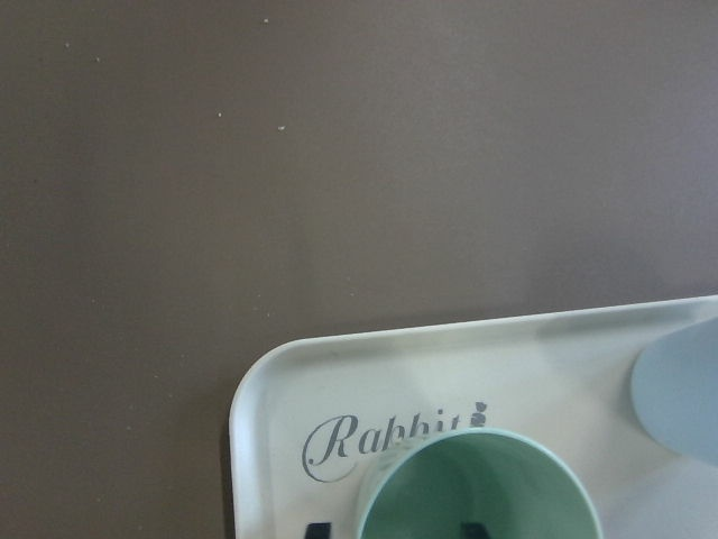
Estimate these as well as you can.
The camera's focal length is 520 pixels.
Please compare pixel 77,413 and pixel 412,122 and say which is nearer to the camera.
pixel 77,413
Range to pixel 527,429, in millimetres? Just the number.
246
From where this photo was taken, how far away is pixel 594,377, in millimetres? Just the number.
254
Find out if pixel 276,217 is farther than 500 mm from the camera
nope
